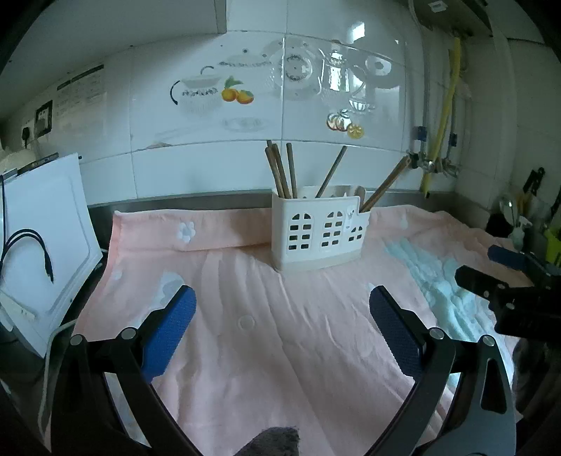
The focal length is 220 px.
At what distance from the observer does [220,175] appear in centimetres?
43.6

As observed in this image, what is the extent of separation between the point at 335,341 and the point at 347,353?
0.025 m

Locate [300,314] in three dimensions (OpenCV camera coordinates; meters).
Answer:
(0.027, 0.130, 0.303)

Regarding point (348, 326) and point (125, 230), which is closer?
point (348, 326)

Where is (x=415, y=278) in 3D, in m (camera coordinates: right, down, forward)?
(0.272, 0.106, 0.375)

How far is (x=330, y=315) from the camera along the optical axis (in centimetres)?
30.2

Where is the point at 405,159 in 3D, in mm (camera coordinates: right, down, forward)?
(215, -118, 321)

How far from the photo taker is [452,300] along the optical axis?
0.985ft

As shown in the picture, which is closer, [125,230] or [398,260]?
[125,230]

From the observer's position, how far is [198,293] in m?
0.330

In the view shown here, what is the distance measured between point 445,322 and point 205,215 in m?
0.498

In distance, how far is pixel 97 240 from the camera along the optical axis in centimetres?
38.8

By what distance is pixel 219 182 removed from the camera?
44.3 cm

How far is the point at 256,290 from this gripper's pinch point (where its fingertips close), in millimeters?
232

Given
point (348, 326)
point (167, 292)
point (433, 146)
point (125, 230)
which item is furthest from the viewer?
point (433, 146)

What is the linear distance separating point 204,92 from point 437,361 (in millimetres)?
482

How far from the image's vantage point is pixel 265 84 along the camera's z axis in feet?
1.211

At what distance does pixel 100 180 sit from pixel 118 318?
1.066 ft

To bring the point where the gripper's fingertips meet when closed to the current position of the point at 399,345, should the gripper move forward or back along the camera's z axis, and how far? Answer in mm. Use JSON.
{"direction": "back", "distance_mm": 59}

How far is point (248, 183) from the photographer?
458 mm

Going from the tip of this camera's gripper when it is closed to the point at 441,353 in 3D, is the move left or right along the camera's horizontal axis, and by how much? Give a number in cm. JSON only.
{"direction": "right", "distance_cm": 5.6}

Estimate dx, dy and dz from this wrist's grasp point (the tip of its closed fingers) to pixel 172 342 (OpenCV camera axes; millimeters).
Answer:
(-49, 17, -53)

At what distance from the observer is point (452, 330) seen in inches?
9.40

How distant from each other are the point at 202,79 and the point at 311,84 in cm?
22.7

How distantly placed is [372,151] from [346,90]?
16.6 centimetres

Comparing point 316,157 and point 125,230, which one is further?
point 316,157

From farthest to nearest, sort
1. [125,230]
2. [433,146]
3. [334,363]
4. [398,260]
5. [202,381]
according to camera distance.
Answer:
[433,146] → [398,260] → [125,230] → [334,363] → [202,381]
